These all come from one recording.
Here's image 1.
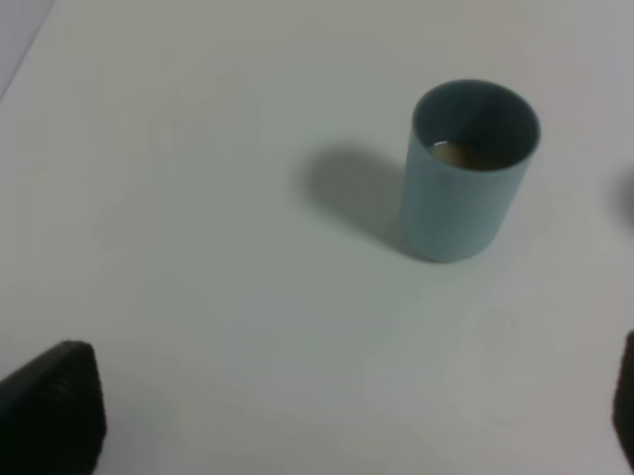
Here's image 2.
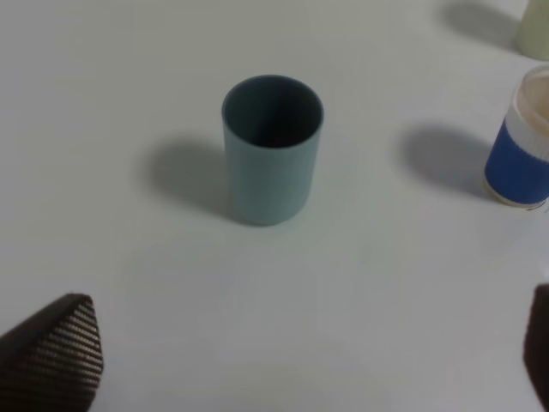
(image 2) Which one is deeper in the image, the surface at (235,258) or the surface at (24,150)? The surface at (24,150)
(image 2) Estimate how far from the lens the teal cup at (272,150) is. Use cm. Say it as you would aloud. Thirty-two centimetres
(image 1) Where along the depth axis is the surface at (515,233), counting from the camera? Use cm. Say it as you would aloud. Forty centimetres
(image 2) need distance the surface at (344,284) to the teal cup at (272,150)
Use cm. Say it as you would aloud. Eleven centimetres
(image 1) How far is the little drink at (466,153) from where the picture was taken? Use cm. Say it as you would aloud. Thirty-eight centimetres
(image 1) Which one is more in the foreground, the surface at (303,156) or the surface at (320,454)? The surface at (320,454)
